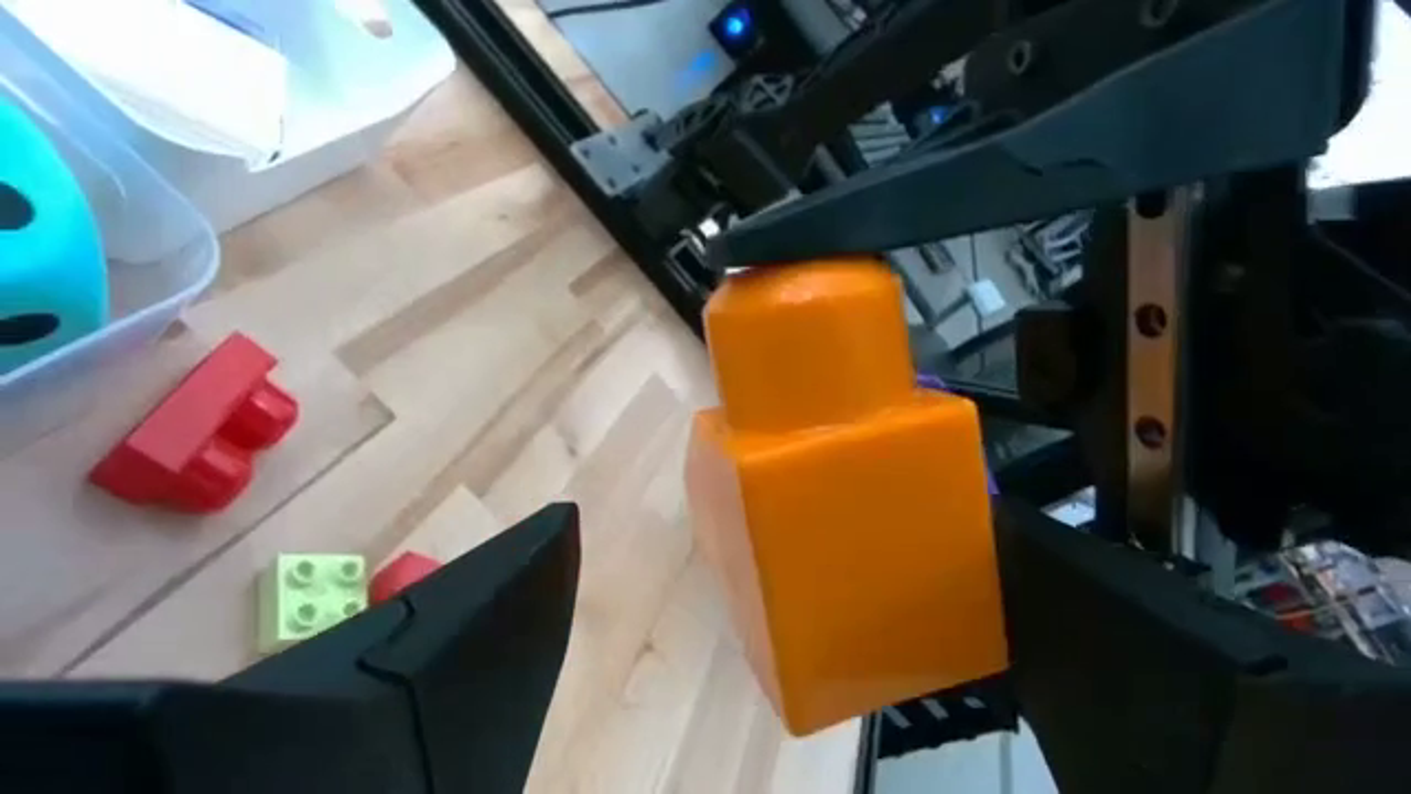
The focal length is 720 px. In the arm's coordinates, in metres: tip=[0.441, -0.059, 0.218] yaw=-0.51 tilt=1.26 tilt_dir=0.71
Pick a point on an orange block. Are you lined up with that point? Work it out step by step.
Orange block: at (849, 486)
Where the gripper would land if it went straight down: (777, 528)
Offset right in the picture ≈ -0.013 m (measured parallel to the ground, though from here the point appears right of the landing spot)
Offset up in the picture ≈ -0.010 m (measured parallel to the ground, though from here the point appears above the landing spot)
Picture right, in the arm's axes = (cos(yaw), sin(yaw)) = (cos(-0.51), sin(-0.51)) = (0.873, -0.488)
Picture up, in the arm's axes = (-sin(yaw), cos(yaw)) = (0.488, 0.873)
Move = offset right × picture right + offset up × picture up = -0.013 × (0.873, -0.488) + (-0.010) × (0.488, 0.873) = (-0.016, -0.002) m
Target = tip + move = (0.441, -0.059) + (-0.016, -0.002) = (0.425, -0.061) m
Distance to move = √((-0.016)² + (-0.002)²) = 0.016 m
Lined up (within 0.02 m)? 0.016 < 0.02, so yes
